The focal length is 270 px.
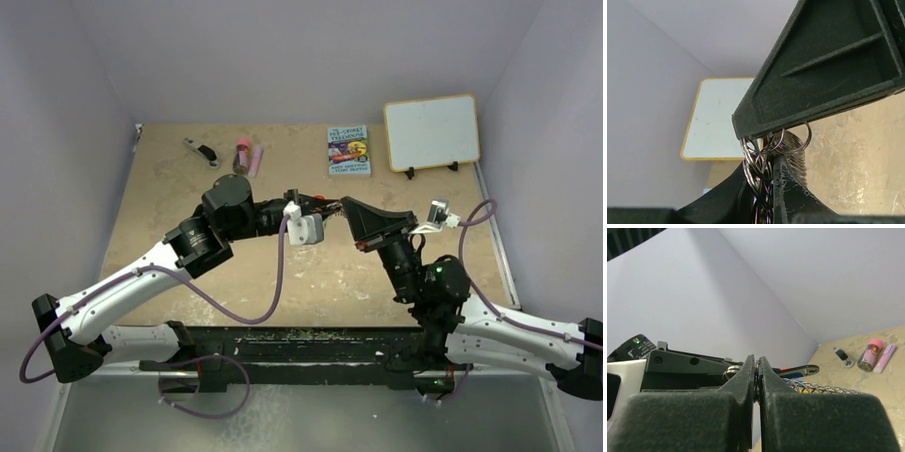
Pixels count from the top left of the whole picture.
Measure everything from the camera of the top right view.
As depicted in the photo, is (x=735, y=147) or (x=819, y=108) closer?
(x=819, y=108)

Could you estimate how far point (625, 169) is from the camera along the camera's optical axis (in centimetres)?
66.5

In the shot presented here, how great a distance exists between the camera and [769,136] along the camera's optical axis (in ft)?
0.433

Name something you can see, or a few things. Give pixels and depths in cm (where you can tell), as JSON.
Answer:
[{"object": "keyring", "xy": [798, 151]}, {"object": "framed whiteboard", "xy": [719, 120], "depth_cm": 76.4}]

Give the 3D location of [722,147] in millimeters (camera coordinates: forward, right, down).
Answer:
(706, -84, 91)

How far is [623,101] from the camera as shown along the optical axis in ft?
2.304

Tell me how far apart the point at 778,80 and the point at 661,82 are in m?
0.729

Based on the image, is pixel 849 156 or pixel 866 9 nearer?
pixel 866 9

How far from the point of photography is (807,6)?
0.394 feet

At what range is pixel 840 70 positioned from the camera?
0.391 ft

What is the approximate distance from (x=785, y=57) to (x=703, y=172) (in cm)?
74.7

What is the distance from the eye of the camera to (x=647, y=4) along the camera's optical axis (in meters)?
0.774

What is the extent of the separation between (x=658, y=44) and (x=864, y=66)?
2.625ft

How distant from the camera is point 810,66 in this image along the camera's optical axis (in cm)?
12.1

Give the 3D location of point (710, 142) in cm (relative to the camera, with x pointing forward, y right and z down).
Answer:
(72.0, -11.8, 8.0)

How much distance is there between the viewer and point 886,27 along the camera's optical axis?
10.6 cm

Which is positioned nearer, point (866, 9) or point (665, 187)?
point (866, 9)
